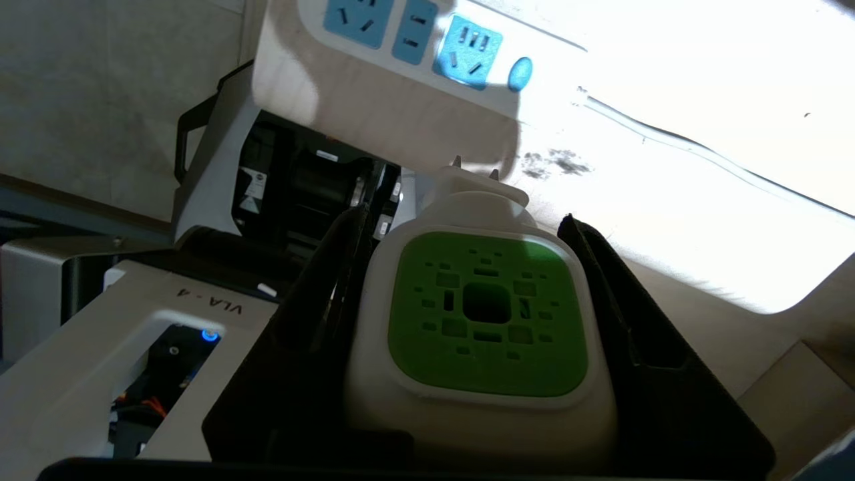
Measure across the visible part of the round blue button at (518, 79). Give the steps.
Actual span ≈ 2.3 cm
Opposite edges: (514, 92), (526, 57)
Span in the image = sqrt((526 - 514)^2 + (92 - 57)^2) = 37 px
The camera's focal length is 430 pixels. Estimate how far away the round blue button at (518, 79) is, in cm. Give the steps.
Distance from the camera = focal length * actual span / span in the image = 430 * 2.3 / 37 = 26.7 cm
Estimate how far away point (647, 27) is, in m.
0.273
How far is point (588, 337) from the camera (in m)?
0.082
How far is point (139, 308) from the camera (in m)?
0.369
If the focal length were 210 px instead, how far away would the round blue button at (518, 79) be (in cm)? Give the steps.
Distance from the camera = focal length * actual span / span in the image = 210 * 2.3 / 37 = 13.1 cm
